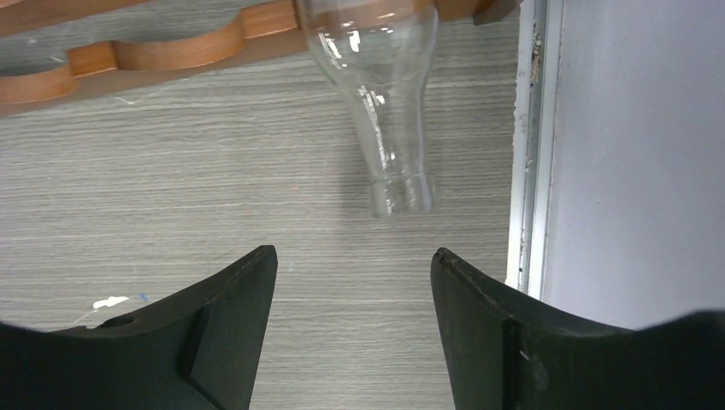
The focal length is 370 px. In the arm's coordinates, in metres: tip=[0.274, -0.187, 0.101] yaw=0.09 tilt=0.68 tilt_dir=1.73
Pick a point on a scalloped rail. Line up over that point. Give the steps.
Scalloped rail: pixel (262, 36)
Going straight down, the gripper lands at: (360, 210)
Gap right in the image ~ -0.047 m
Gap up in the image ~ 0.096 m
Image right, in the arm's axes = (cos(yaw), sin(yaw)) = (cos(0.09), sin(0.09)) = (0.996, 0.090)
Image up, in the arm's axes = (-sin(yaw), cos(yaw)) = (-0.090, 0.996)
Move = gap right * image right + gap up * image up = -0.047 * (0.996, 0.090) + 0.096 * (-0.090, 0.996) = (-0.055, 0.091) m
Target = tip + move = (0.274, -0.187) + (-0.055, 0.091) = (0.219, -0.096) m
Length of the move = sqrt((-0.055)**2 + 0.091**2) = 0.106 m
Already lined up (within 0.02 m)? 0.106 >= 0.02, so no
